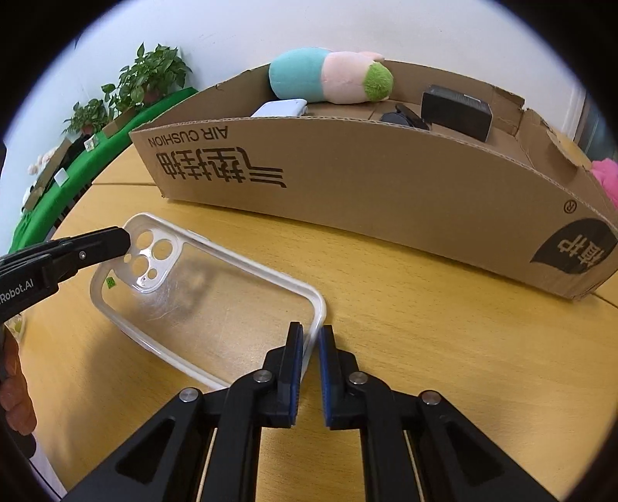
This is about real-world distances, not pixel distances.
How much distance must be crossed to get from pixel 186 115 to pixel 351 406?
0.30 m

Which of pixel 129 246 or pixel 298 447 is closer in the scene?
pixel 298 447

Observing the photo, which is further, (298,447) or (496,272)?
(496,272)

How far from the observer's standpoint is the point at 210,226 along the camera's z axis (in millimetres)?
191

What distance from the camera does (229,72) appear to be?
752 mm

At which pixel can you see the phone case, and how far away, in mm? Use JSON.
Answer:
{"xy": [201, 297], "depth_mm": 153}

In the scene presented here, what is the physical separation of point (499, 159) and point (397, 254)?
95 mm

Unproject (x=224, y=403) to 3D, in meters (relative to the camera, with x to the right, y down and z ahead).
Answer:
(-0.029, 0.045, 0.066)

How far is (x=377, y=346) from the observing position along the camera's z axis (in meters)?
0.12

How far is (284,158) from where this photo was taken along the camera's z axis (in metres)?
0.13

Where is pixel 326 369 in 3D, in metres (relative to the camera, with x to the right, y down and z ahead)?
(0.006, 0.038, 0.084)

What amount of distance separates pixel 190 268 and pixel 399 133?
0.17 meters

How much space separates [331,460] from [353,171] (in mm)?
154

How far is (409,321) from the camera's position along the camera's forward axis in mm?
130

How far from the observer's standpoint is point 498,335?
0.11 metres

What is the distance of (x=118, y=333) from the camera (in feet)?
0.47

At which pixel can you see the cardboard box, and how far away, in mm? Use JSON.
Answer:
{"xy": [386, 185], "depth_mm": 118}

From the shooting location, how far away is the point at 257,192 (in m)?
0.16

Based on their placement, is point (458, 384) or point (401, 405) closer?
point (401, 405)
